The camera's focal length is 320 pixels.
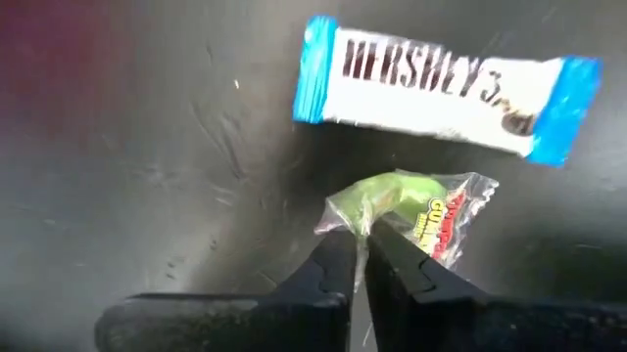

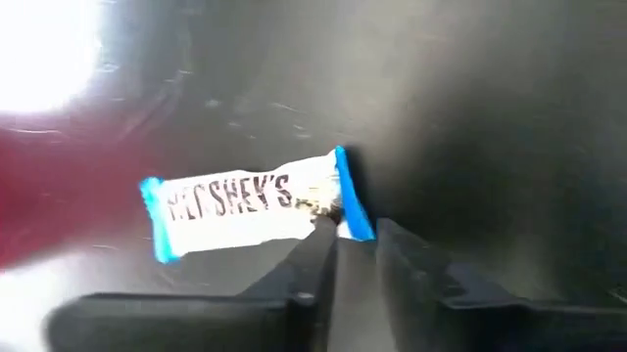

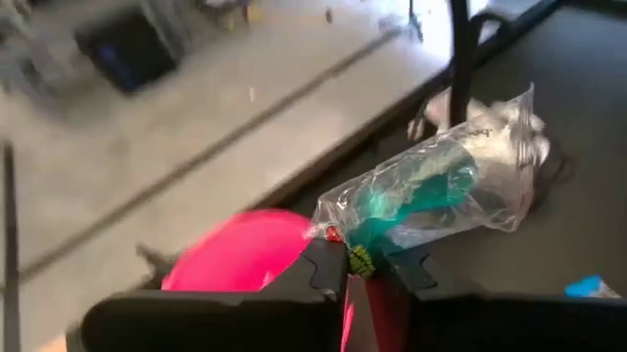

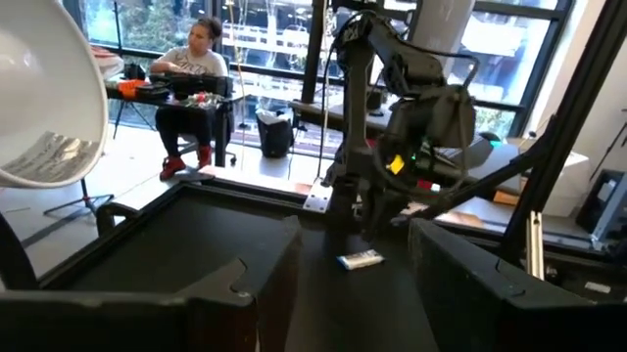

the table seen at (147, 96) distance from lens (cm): 186
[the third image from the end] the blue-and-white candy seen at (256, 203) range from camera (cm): 12
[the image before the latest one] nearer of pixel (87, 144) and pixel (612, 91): pixel (612, 91)
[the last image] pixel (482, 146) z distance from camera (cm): 115
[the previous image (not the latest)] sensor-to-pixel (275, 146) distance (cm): 172
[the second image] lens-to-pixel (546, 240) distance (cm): 9
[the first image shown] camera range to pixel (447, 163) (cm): 12
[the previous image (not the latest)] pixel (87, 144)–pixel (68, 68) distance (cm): 82
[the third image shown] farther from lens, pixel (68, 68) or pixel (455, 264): pixel (68, 68)
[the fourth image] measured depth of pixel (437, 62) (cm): 46
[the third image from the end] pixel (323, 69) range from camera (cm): 11
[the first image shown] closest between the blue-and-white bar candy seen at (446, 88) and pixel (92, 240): blue-and-white bar candy seen at (446, 88)
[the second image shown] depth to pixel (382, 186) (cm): 11
